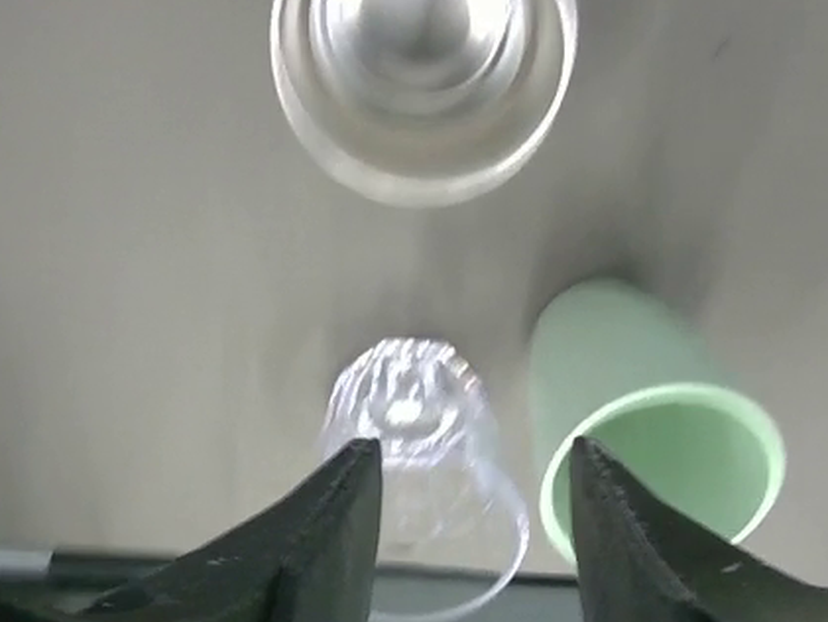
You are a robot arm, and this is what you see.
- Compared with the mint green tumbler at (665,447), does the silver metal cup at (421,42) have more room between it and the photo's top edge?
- no
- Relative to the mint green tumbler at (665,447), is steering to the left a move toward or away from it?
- away from
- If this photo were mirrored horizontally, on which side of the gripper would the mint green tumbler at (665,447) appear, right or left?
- left
